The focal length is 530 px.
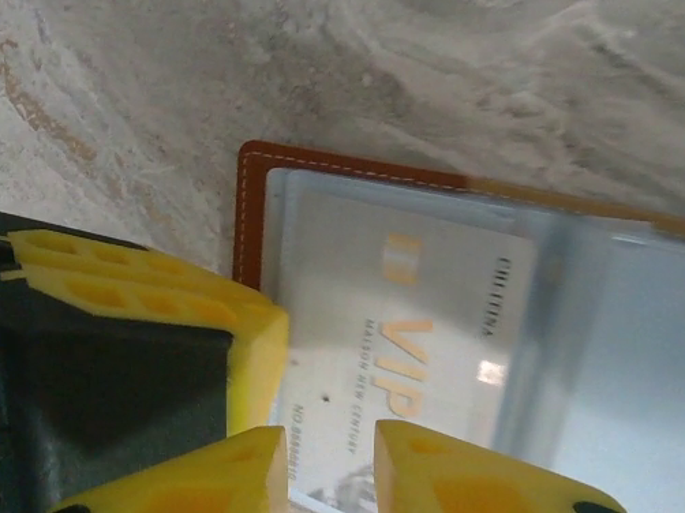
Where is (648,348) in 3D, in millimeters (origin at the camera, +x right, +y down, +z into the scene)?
(61, 18, 109)

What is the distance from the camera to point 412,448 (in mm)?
81

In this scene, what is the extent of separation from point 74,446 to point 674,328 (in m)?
0.11

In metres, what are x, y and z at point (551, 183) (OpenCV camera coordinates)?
(0.043, -0.015, 0.111)

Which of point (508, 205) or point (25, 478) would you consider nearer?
point (25, 478)

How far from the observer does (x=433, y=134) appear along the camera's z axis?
0.393ft

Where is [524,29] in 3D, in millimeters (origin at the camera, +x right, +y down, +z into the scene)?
(36, -45, 106)

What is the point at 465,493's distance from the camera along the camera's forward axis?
0.07 meters

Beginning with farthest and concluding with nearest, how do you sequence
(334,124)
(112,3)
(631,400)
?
1. (112,3)
2. (334,124)
3. (631,400)

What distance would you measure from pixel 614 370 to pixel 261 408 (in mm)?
74

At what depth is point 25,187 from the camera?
0.19 m

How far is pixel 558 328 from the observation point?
4.63 inches

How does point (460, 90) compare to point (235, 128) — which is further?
point (235, 128)

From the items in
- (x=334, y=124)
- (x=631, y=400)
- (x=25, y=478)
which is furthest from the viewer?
(x=334, y=124)

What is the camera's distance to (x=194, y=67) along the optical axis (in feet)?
0.47

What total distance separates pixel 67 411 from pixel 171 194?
93 millimetres

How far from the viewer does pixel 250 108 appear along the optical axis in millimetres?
140

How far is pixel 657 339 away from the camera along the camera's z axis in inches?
4.25

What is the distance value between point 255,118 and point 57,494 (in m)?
0.10

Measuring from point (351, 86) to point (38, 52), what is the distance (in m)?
0.12

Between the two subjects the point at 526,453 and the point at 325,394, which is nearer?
the point at 526,453

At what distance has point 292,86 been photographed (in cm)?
13.2

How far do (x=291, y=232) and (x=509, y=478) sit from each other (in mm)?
88
